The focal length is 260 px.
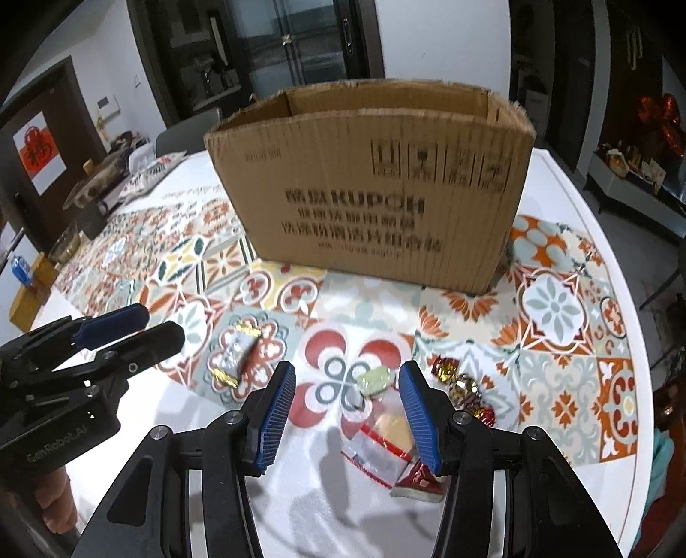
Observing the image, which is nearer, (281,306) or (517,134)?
(517,134)

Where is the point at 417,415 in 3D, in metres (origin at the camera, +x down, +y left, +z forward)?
(0.043, -0.025, 0.087)

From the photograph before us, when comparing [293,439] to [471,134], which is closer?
[471,134]

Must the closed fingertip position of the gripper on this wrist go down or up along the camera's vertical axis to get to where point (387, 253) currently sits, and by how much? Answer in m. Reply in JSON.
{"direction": "up", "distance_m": 0.070}

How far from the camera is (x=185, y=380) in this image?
0.204 meters

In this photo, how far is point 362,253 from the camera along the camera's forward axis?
0.216 metres

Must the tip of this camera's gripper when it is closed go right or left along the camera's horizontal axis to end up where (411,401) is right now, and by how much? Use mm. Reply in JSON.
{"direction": "right", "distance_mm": 24}

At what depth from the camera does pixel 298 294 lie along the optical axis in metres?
0.244

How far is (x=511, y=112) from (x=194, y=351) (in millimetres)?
338

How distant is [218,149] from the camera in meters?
0.161

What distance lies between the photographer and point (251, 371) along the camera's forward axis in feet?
0.667

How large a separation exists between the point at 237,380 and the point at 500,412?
0.207 metres

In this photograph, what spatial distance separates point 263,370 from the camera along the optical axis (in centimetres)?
20.3

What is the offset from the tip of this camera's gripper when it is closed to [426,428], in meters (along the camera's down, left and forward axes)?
(0.006, -0.025, -0.054)

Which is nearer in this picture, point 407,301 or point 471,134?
point 471,134

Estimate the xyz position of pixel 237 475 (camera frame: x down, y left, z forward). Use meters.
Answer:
(0.046, 0.028, 0.052)

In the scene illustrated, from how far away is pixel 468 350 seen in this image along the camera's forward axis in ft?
0.615

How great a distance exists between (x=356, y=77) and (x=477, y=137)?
4.415 ft

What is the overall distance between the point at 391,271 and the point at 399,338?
0.058 metres

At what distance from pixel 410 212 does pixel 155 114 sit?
7.117 feet

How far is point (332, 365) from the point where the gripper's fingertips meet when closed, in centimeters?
7.2

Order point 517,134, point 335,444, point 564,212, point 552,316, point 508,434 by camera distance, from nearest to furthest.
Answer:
point 508,434
point 517,134
point 335,444
point 552,316
point 564,212

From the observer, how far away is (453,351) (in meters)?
0.189

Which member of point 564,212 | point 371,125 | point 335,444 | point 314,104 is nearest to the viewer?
point 371,125

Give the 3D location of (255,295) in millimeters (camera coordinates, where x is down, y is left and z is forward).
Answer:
(-1, 91, 252)

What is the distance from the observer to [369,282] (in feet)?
0.787

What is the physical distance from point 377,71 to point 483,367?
4.269 feet
